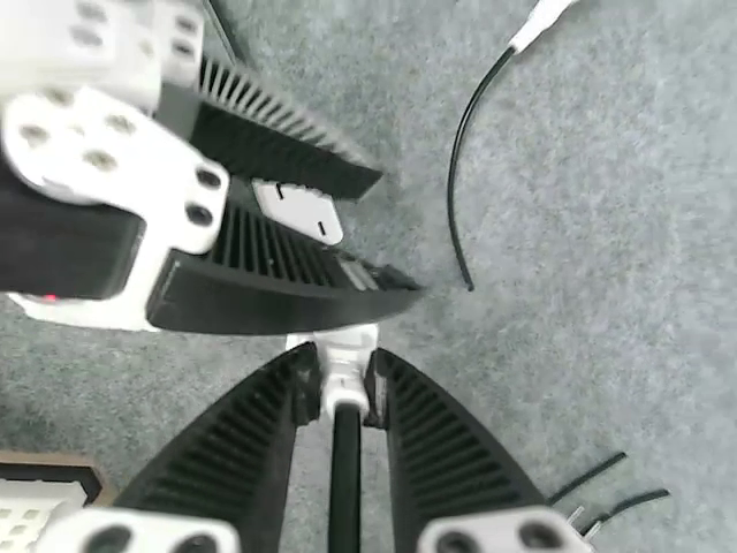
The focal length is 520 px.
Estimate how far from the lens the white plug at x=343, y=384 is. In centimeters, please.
12.4 cm
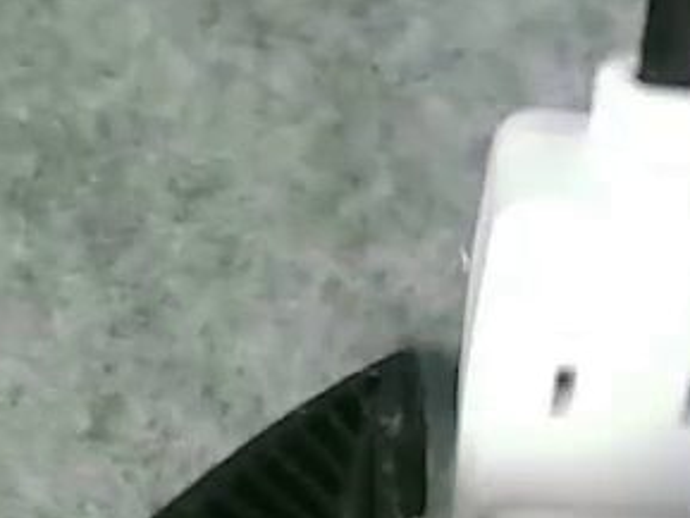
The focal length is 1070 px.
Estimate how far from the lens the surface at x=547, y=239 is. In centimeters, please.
9.1 cm
